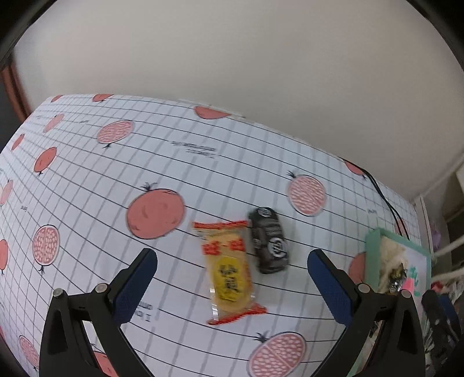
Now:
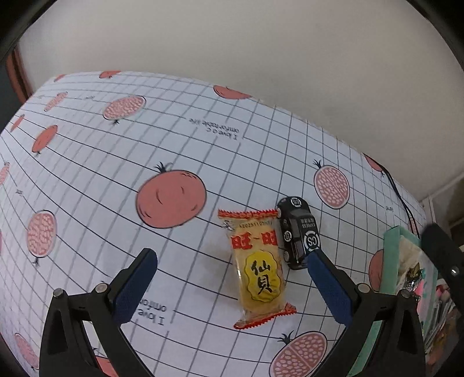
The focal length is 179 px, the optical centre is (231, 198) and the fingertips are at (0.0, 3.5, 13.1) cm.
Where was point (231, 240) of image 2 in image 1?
[203, 248]
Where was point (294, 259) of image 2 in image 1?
[262, 263]
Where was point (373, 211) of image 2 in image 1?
[352, 215]
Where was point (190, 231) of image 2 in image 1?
[171, 241]
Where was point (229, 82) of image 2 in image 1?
[213, 99]
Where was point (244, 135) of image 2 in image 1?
[221, 153]
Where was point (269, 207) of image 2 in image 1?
[240, 218]
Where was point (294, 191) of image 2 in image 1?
[266, 202]
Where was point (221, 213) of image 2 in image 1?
[196, 225]
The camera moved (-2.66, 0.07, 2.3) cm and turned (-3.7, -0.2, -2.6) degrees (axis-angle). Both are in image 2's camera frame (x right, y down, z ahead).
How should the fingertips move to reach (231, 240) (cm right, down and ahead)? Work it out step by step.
Match in image 1: (203, 248)
Lens distortion: small
Corrected for the turn = (203, 248) rotated by (3.7, 0.2, 2.6) degrees = (202, 234)
Disparity in x = 202 − 231 = -29 px
Pixels from centre = 202 − 231 = -29 px
Depth = (focal length × move right − pixels from centre × move ahead) ÷ disparity = (179 × (-2.66) − (-29) × 2.3) ÷ (-29) = (-476.14 − (-66.7)) ÷ (-29) = -409.44 ÷ (-29) = 14.1 cm
Right of the camera = (x − centre x) × depth ÷ focal length = (231 − 231) × 14.1 ÷ 179 = 0.0 cm
Down from the camera = (y − centre y) × depth ÷ focal length = (240 − 198) × 14.1 ÷ 179 = 3.3 cm
Offset = (right, down, depth) − fingertips = (0.0, 3.3, 14.1) − (0.0, 3.5, 13.1) = (0.0, -0.2, 1.0) cm
Would the fingertips close on that exact spot? maybe
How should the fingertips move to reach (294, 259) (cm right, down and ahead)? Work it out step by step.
Match in image 1: (262, 263)
Lens distortion: too large to triangulate
Estimated depth ≈ 14.1 cm
Right of the camera ≈ 5.4 cm
Down from the camera ≈ 5.2 cm
Offset = (right, down, depth) − fingertips = (5.4, 5.2, 14.1) − (0.0, 3.5, 13.1) = (5.4, 1.7, 1.0) cm
Would the fingertips close on that exact spot? no
